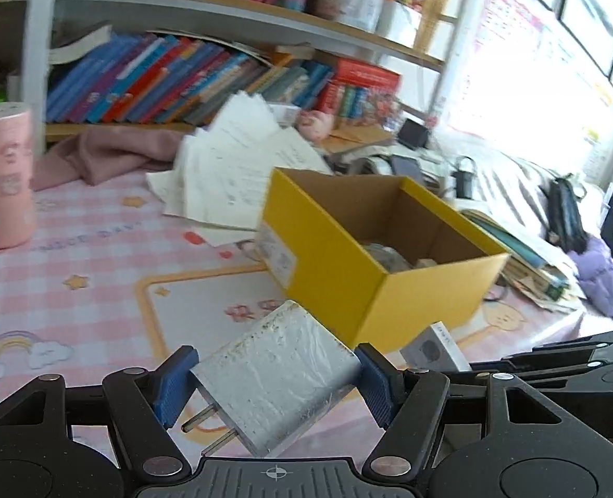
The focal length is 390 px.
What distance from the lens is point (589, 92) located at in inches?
76.24

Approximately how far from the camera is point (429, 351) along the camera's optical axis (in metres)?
0.228

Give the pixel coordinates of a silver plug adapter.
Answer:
[285, 376]

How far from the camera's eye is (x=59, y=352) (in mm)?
291

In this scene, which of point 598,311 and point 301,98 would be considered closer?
point 301,98

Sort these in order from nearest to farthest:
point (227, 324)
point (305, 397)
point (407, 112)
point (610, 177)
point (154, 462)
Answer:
1. point (154, 462)
2. point (305, 397)
3. point (227, 324)
4. point (407, 112)
5. point (610, 177)

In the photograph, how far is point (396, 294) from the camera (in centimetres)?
35.0

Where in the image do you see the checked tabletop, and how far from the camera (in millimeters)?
[16, 295], 323 millimeters

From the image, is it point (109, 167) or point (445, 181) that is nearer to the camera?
point (109, 167)

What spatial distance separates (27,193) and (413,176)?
2.317ft

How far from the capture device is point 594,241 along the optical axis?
5.536 ft

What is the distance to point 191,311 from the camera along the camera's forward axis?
0.389 metres

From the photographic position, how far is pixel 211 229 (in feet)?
1.745

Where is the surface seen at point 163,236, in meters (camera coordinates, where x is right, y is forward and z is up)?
(-0.189, 0.491, 0.017)

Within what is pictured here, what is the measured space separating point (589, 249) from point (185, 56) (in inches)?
79.92

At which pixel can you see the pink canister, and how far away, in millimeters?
(2, 175), 328 millimeters

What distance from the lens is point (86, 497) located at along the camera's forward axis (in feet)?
0.148

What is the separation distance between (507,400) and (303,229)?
0.350 m

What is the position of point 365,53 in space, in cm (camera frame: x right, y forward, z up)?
(19.5, 112.0, 62.0)

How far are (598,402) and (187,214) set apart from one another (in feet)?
1.682
